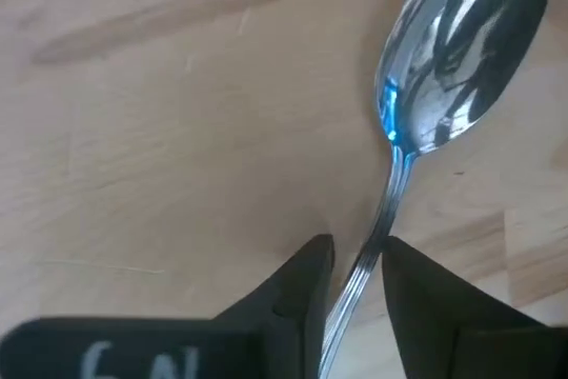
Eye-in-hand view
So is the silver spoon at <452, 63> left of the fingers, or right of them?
right

